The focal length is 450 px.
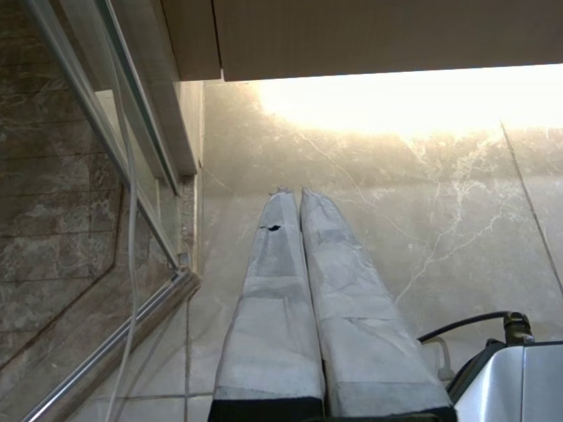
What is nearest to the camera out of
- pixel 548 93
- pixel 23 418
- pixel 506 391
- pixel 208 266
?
pixel 506 391

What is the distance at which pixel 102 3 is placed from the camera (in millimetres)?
374

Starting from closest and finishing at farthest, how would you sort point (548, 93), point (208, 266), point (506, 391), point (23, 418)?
point (506, 391), point (23, 418), point (208, 266), point (548, 93)

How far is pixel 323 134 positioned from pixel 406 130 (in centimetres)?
14.0

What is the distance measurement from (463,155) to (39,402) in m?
0.70

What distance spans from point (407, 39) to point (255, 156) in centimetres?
28.5

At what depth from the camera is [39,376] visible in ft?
1.70

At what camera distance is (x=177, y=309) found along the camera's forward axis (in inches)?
23.35

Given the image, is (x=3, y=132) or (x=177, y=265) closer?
(x=177, y=265)

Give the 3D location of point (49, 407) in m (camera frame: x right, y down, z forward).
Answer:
(-0.272, 0.229, 0.499)

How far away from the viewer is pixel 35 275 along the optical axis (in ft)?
1.91

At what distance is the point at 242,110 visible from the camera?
0.76 m

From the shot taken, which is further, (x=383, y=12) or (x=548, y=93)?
(x=548, y=93)

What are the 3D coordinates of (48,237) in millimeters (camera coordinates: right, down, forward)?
(-331, 38, 614)

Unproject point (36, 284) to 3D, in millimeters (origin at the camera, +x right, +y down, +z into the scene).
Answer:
(-329, 98, 577)

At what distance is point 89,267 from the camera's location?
0.60 metres

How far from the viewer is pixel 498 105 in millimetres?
807

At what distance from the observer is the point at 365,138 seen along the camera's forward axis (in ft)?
2.46

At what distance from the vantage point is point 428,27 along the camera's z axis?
21.08 inches

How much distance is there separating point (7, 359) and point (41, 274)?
114 mm

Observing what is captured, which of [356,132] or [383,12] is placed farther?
[356,132]

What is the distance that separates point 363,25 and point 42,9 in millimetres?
364

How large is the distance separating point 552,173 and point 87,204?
735 millimetres
